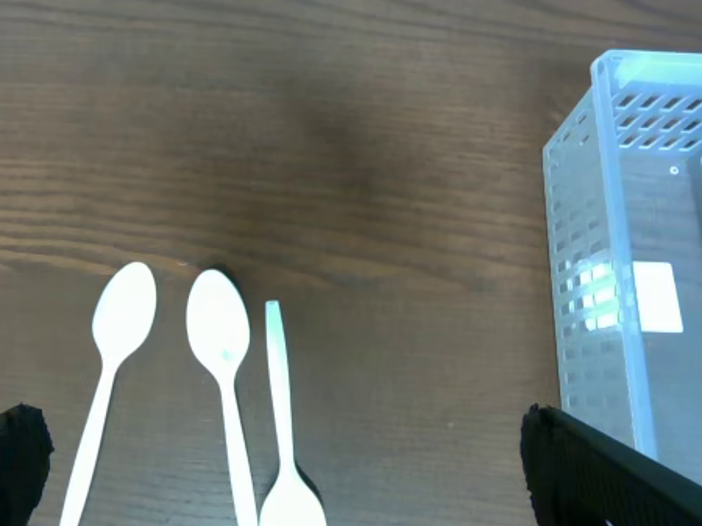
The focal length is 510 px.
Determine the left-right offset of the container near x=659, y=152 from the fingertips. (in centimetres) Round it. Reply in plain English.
26 centimeters right.

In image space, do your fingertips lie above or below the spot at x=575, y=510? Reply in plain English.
The fingertips appear above the spot at x=575, y=510 in the photo.

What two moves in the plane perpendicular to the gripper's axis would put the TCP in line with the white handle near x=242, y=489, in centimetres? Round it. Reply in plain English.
The gripper should go 2 centimeters left and 18 centimeters down.

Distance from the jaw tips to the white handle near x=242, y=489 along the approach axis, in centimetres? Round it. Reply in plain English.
13 centimeters from the fingertips.

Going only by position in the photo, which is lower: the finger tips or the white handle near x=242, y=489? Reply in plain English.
The white handle near x=242, y=489 is lower in the photo.

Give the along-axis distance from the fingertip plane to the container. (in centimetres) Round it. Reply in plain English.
27 centimeters ahead.

